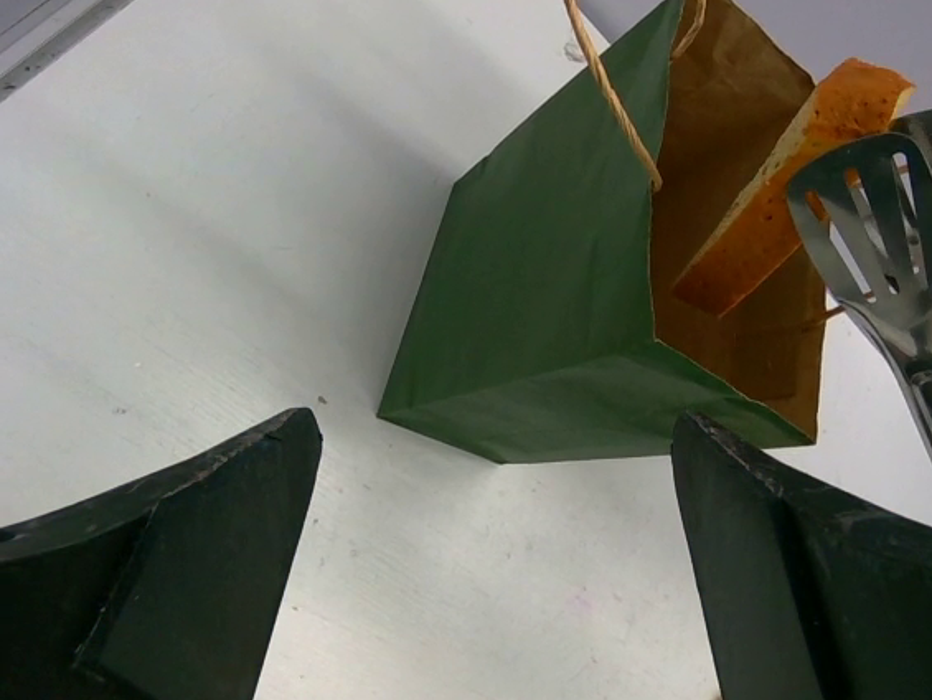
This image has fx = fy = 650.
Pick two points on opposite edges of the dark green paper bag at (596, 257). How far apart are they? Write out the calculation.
Actual size ≈ 22.1 cm
Edge pixels: (586, 71), (607, 455)
Apparent size = √((607 - 586)² + (455 - 71)²) = 385 px
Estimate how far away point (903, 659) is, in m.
0.061
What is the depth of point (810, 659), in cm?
7.9
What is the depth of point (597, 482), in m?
0.565
